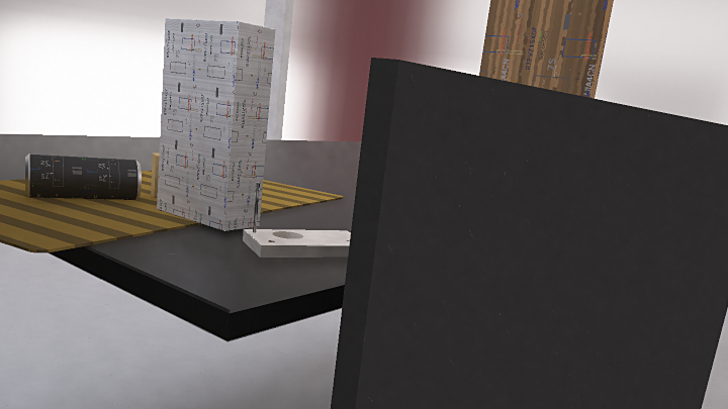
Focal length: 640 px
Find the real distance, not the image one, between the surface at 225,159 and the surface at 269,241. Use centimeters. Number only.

11.7

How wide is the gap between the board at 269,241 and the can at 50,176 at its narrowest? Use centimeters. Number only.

20.0

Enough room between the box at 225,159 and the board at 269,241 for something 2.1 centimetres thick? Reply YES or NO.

YES

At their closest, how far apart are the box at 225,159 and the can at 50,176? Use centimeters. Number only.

4.0

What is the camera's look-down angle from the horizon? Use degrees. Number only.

10

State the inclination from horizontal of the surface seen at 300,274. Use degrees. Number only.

0

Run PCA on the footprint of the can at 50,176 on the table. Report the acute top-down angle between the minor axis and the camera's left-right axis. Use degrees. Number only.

61

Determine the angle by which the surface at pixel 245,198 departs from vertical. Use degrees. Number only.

0

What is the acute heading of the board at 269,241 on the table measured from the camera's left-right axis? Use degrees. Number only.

25

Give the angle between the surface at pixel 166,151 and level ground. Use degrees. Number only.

90

